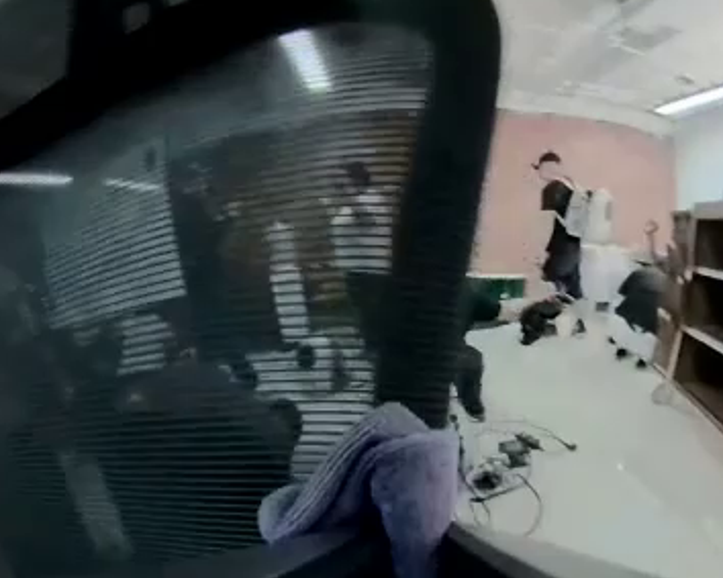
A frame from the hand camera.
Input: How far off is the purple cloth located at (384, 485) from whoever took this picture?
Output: roughly 0.062 metres
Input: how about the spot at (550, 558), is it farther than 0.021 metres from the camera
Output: yes
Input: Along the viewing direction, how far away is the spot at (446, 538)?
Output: roughly 0.056 metres
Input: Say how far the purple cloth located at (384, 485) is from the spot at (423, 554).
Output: roughly 0.021 metres
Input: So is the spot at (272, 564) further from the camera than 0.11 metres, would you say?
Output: no
